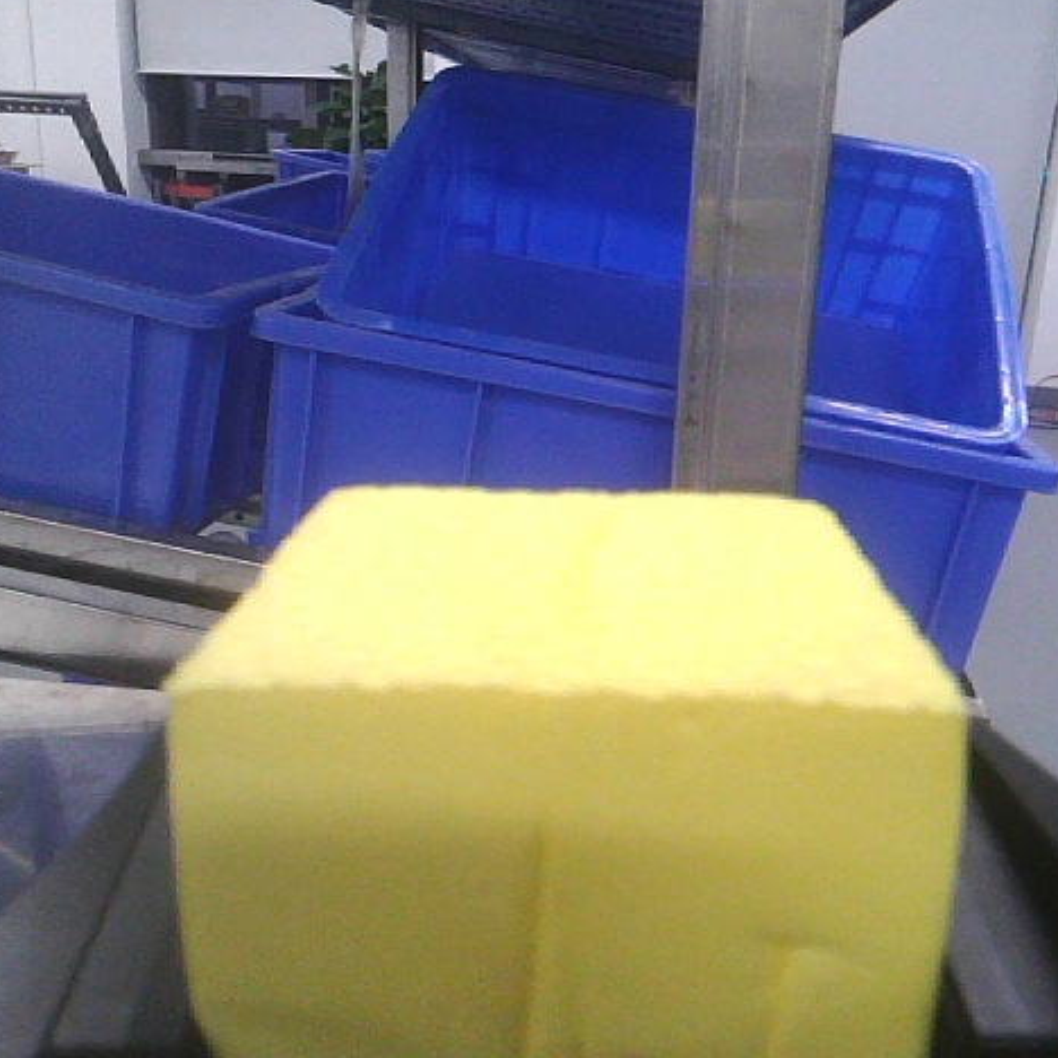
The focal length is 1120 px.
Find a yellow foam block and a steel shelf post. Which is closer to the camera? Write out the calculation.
Yellow foam block: at (564, 767), depth ≈ 7.1 cm
Steel shelf post: at (753, 224), depth ≈ 45.2 cm
Compare the depths: 7.1 < 45.2
Closer to the camera: yellow foam block
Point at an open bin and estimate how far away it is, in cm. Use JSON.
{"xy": [634, 288], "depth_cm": 94.8}
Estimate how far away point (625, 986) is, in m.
0.076
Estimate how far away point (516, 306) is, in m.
0.923
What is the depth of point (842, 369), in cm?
91.8
